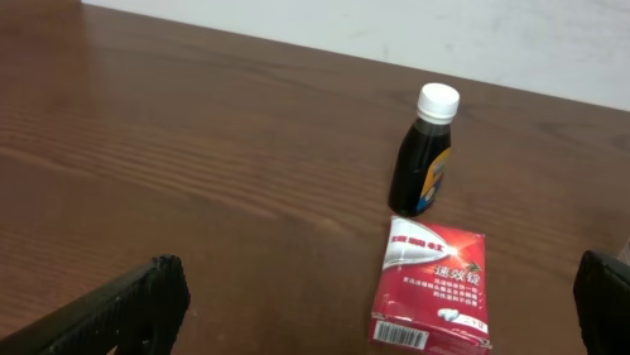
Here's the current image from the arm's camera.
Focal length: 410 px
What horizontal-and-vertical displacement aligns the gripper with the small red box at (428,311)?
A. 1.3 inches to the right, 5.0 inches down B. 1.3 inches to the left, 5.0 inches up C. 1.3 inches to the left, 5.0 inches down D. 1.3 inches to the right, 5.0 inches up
A.
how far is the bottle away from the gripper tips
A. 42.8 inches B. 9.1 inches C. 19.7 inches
B.
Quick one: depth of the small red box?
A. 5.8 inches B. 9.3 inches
B.
